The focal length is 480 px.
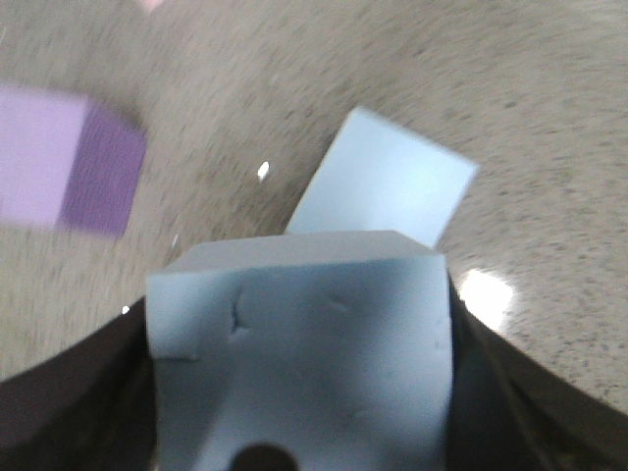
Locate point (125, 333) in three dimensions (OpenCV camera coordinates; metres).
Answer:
(-0.034, 0.022, 0.087)

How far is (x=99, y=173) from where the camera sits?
0.787ft

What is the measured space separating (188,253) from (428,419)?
63 mm

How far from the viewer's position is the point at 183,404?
90mm

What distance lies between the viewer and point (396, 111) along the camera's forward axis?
265 millimetres

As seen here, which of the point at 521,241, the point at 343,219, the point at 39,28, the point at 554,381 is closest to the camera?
the point at 554,381

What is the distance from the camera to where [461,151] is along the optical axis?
25.7 cm

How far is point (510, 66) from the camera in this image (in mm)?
261

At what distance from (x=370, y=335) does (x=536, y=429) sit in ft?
0.100

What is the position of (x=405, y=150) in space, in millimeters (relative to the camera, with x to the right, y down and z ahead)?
(38, -26, 199)

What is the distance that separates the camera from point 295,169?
0.267 m

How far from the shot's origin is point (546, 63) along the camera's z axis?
259 mm

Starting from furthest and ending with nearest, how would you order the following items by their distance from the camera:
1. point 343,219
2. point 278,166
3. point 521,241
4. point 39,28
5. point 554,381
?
1. point 39,28
2. point 278,166
3. point 521,241
4. point 343,219
5. point 554,381

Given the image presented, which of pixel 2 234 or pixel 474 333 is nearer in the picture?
pixel 474 333

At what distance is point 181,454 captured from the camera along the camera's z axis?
0.300 feet

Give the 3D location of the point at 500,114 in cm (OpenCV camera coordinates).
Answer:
(9.9, -5.3, 25.8)

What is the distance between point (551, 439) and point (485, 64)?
232mm

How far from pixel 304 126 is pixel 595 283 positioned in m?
0.169

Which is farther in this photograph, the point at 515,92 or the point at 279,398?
the point at 515,92

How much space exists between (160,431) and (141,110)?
9.06 inches

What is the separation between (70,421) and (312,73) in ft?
0.777

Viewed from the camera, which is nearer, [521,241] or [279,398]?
[279,398]

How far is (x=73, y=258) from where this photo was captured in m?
0.276
